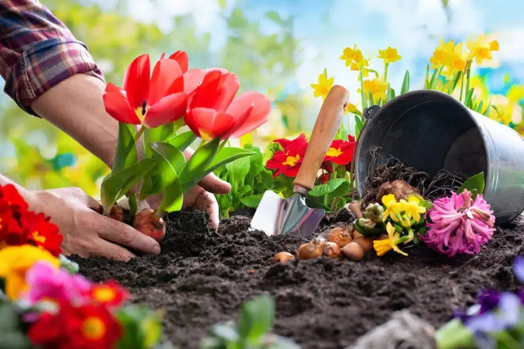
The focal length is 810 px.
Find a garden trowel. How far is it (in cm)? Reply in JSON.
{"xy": [306, 176], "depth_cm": 106.0}
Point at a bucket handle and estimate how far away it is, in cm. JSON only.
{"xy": [367, 117], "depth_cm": 106.7}
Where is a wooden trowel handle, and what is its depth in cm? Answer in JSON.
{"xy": [321, 135], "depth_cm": 106.9}
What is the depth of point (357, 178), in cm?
106.8
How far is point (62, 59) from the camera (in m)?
0.989
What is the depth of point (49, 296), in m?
0.589
